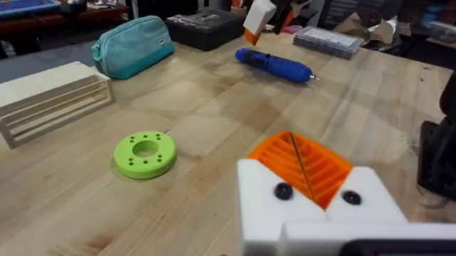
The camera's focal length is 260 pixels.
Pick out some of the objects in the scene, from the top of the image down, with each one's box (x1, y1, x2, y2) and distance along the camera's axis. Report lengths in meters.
1. black plastic case: [165, 8, 244, 51], 0.730 m
2. teal pencil case: [91, 16, 175, 80], 0.580 m
3. brown cardboard piece: [397, 22, 412, 36], 1.360 m
4. blue electric screwdriver: [235, 48, 318, 83], 0.607 m
5. wooden box: [0, 62, 115, 149], 0.418 m
6. green plastic ring: [114, 132, 177, 179], 0.396 m

